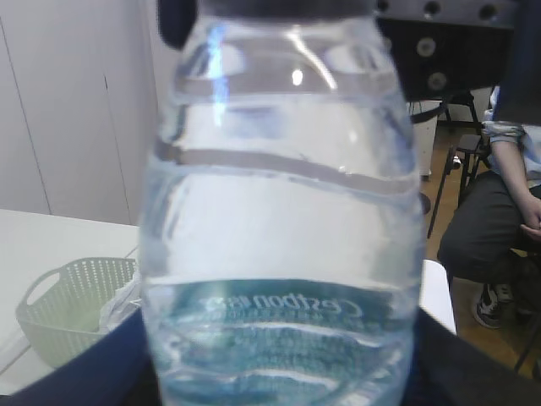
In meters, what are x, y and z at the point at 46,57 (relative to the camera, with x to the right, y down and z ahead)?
(-0.659, -0.386, 1.233)

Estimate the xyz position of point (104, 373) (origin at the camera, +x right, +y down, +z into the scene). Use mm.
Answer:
(-28, 31, 70)

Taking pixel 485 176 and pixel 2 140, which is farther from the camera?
pixel 485 176

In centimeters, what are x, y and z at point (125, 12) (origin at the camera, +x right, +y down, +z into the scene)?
(-53.6, -64.7, 154.2)

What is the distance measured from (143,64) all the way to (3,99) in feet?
2.160

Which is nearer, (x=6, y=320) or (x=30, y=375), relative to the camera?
(x=30, y=375)

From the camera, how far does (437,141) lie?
2.951m

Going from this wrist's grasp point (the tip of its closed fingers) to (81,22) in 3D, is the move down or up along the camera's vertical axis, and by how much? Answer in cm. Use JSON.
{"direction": "up", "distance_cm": 56.3}

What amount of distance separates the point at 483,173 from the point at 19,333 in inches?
54.43

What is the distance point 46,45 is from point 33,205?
476 millimetres

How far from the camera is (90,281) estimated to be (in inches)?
26.12

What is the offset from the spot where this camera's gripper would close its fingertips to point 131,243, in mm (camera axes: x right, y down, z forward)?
(-295, 82, 753)

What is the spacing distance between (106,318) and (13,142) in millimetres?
829

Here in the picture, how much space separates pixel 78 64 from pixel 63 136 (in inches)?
9.33

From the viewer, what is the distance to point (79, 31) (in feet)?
4.399

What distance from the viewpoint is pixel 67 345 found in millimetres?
527

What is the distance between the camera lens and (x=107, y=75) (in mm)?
1503

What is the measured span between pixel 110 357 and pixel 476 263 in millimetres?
1332

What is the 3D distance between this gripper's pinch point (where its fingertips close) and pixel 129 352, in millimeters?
51

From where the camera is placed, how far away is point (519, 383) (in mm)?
67

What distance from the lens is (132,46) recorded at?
1609 millimetres

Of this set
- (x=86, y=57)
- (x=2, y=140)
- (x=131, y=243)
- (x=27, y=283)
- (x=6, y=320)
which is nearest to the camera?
(x=6, y=320)

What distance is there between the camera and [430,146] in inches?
102.34

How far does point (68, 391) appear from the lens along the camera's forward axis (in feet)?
0.213

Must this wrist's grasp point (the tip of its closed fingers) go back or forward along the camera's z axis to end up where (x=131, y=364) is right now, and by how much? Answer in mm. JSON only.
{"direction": "back", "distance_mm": 47}

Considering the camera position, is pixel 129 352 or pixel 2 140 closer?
pixel 129 352

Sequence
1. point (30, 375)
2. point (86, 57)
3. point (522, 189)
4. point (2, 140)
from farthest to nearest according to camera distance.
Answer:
point (86, 57) > point (522, 189) > point (2, 140) > point (30, 375)
